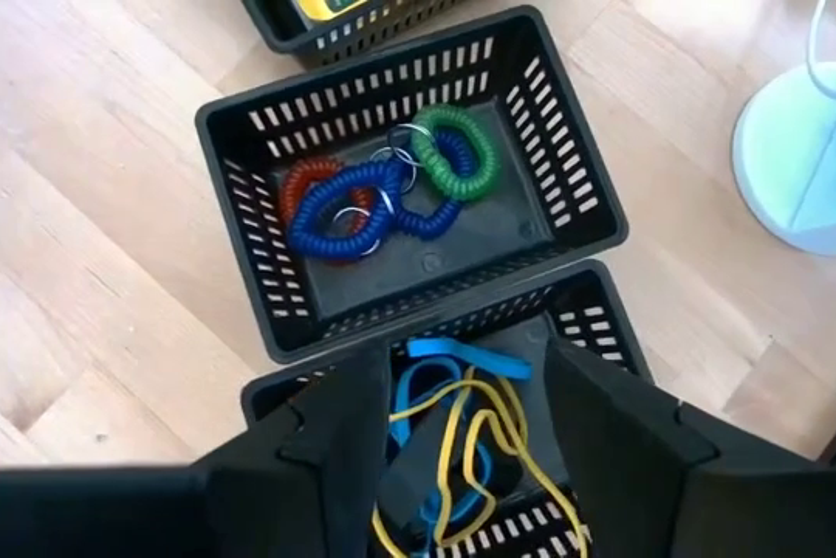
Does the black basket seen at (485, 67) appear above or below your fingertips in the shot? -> above
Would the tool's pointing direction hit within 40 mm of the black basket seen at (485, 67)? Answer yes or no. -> no
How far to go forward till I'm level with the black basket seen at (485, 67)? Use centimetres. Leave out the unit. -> 16.8
